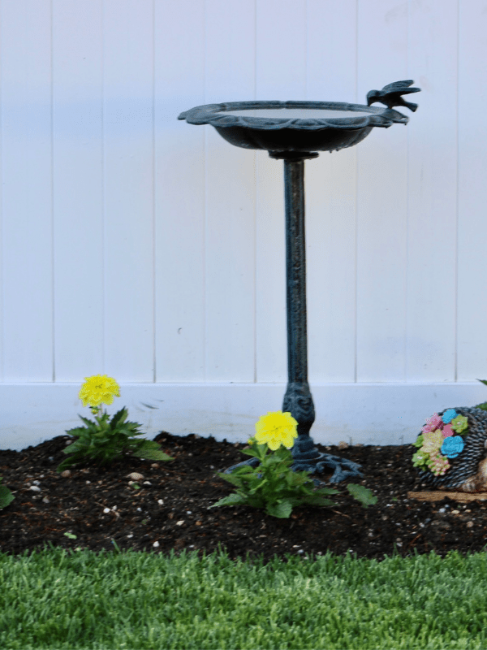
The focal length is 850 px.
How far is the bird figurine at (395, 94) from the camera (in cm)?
349.4
